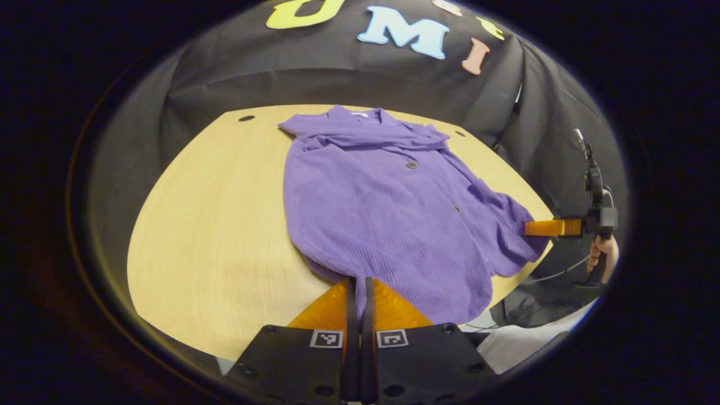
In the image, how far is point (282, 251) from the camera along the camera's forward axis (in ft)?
0.632

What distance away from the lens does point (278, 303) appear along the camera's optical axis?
0.147 meters

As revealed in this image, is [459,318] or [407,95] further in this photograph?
[407,95]

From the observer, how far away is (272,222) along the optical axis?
0.717 ft

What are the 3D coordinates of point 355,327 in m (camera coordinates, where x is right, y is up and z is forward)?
(-0.002, -0.075, 0.077)

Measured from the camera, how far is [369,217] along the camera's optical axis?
0.798 ft

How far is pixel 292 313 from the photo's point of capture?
14.3 cm

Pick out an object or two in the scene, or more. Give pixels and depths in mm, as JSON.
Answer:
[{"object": "wooden table", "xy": [214, 214], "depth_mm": 204}, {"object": "sleeve", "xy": [371, 138], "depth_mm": 371}, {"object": "purple buttoned garment", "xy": [382, 214], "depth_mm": 250}]

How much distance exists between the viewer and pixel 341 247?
7.85 inches

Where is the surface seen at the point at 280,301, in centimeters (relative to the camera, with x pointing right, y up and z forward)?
(-8.2, -11.3, 14.9)

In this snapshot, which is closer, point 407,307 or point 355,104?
point 407,307

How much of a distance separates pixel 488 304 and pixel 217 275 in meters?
0.331

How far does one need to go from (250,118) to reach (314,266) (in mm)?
603

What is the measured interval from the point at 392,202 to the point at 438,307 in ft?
0.594

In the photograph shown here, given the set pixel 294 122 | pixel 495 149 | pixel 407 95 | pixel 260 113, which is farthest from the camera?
pixel 495 149

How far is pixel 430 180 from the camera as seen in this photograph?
330mm

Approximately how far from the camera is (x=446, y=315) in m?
0.146

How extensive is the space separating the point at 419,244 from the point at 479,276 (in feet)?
0.332
